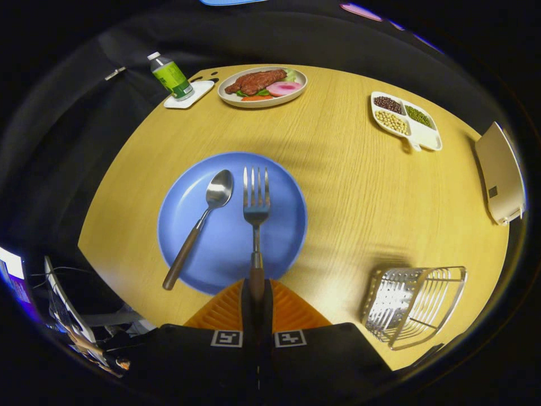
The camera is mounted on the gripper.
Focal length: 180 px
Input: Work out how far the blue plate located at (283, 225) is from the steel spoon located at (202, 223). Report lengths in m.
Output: 0.106 meters.
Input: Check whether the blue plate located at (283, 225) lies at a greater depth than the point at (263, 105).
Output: No.
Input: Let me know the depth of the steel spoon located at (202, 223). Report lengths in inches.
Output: 9.0 inches.
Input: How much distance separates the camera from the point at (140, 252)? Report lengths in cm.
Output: 24.4 centimeters.
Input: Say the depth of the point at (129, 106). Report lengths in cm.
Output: 55.4 centimeters.
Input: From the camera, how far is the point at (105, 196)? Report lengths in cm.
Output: 31.1 centimeters.
